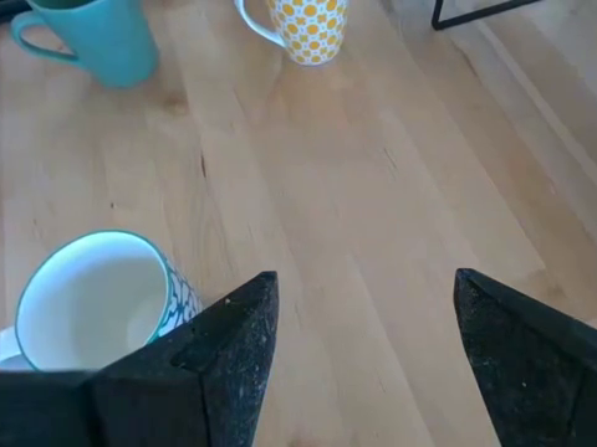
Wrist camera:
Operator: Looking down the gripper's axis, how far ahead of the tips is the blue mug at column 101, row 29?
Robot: 29.9cm
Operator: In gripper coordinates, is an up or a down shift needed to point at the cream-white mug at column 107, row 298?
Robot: Down
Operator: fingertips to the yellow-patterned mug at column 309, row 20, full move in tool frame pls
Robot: Left: 2.6cm; up: 10.1cm; forward: 31.2cm
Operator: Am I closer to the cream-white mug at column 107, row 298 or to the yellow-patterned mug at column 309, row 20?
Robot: The cream-white mug
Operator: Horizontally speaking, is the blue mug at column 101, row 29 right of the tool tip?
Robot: Nope
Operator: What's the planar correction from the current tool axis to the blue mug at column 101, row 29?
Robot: Left: 21.1cm; up: 9.4cm
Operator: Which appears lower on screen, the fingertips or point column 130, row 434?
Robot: Point column 130, row 434
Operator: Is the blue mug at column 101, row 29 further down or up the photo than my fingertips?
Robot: Up
